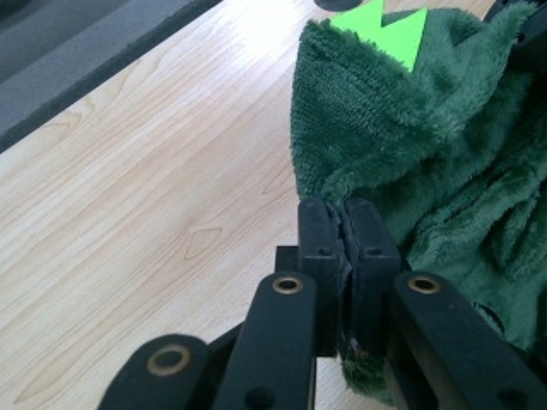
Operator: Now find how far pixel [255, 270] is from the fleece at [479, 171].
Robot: 146mm.
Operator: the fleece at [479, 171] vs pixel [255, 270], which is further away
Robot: Pixel [255, 270].
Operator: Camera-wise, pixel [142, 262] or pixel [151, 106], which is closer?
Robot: Pixel [142, 262].
